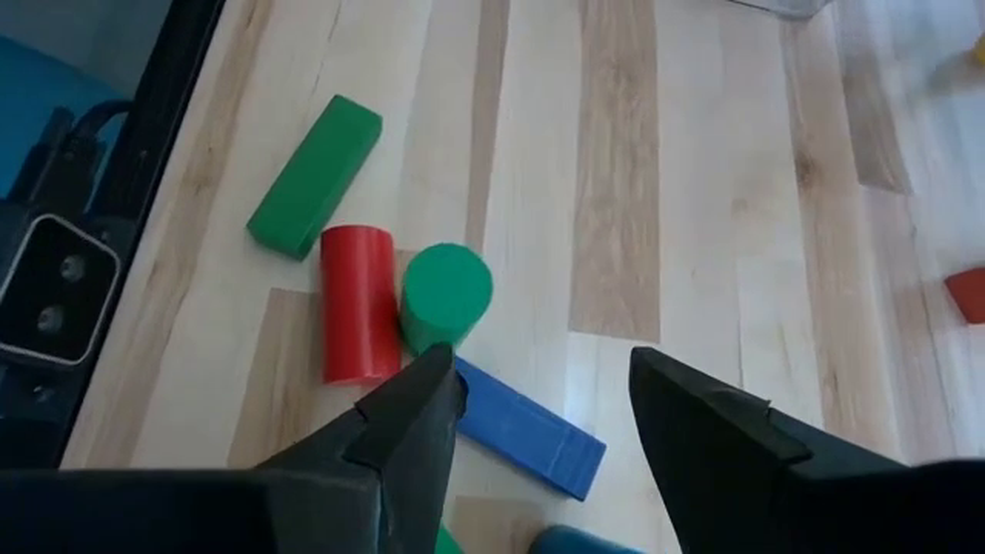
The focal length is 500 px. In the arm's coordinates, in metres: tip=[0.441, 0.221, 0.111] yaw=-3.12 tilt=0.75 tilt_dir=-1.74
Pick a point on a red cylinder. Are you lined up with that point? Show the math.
Red cylinder: pixel (357, 300)
Going straight down, the gripper lands at: (486, 413)
Error right in the picture ≈ -0.051 m
Error up in the picture ≈ 0.038 m
Picture right, in the arm's axes = (cos(yaw), sin(yaw)) = (cos(-3.12), sin(-3.12)) = (-1.000, -0.022)
Picture up, in the arm's axes = (-sin(yaw), cos(yaw)) = (0.022, -1.000)
Move = error right × picture right + error up × picture up = -0.051 × (-1.000, -0.022) + 0.038 × (0.022, -1.000) = (0.052, -0.037) m
New position = tip + move = (0.441, 0.221) + (0.052, -0.037) = (0.493, 0.184) m
Length of the move = √(0.052² + (-0.037)²) = 0.064 m
Lined up (within 0.02 m)? 0.064 ≥ 0.02, so no
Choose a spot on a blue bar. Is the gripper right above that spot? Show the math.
Blue bar: pixel (524, 428)
Going straight down, the gripper lands at: (486, 413)
Error right in the picture ≈ 0.016 m
Error up in the picture ≈ -0.005 m
Picture right, in the arm's axes = (cos(yaw), sin(yaw)) = (cos(-3.12), sin(-3.12)) = (-1.000, -0.022)
Picture up, in the arm's axes = (-sin(yaw), cos(yaw)) = (0.022, -1.000)
Move = error right × picture right + error up × picture up = 0.016 × (-1.000, -0.022) + (-0.005) × (0.022, -1.000) = (-0.016, 0.005) m
New position = tip + move = (0.441, 0.221) + (-0.016, 0.005) = (0.425, 0.226) m
Length of the move = √((-0.016)² + 0.005²) = 0.017 m
Lined up (within 0.02 m)? 0.017 < 0.02, so yes
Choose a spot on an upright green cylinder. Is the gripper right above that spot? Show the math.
Upright green cylinder: pixel (447, 293)
Going straight down, the gripper lands at: (486, 413)
Error right in the picture ≈ -0.019 m
Error up in the picture ≈ 0.032 m
Picture right, in the arm's axes = (cos(yaw), sin(yaw)) = (cos(-3.12), sin(-3.12)) = (-1.000, -0.022)
Picture up, in the arm's axes = (-sin(yaw), cos(yaw)) = (0.022, -1.000)
Move = error right × picture right + error up × picture up = -0.019 × (-1.000, -0.022) + 0.032 × (0.022, -1.000) = (0.020, -0.032) m
New position = tip + move = (0.441, 0.221) + (0.020, -0.032) = (0.461, 0.189) m
Length of the move = √(0.020² + (-0.032)²) = 0.038 m
Lined up (within 0.02 m)? 0.038 ≥ 0.02, so no
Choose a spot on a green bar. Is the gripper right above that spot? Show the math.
Green bar: pixel (316, 174)
Going straight down, the gripper lands at: (486, 413)
Error right in the picture ≈ -0.075 m
Error up in the picture ≈ 0.097 m
Picture right, in the arm's axes = (cos(yaw), sin(yaw)) = (cos(-3.12), sin(-3.12)) = (-1.000, -0.022)
Picture up, in the arm's axes = (-sin(yaw), cos(yaw)) = (0.022, -1.000)
Move = error right × picture right + error up × picture up = -0.075 × (-1.000, -0.022) + 0.097 × (0.022, -1.000) = (0.077, -0.095) m
New position = tip + move = (0.441, 0.221) + (0.077, -0.095) = (0.518, 0.126) m
Length of the move = √(0.077² + (-0.095)²) = 0.122 m
Lined up (within 0.02 m)? 0.122 ≥ 0.02, so no
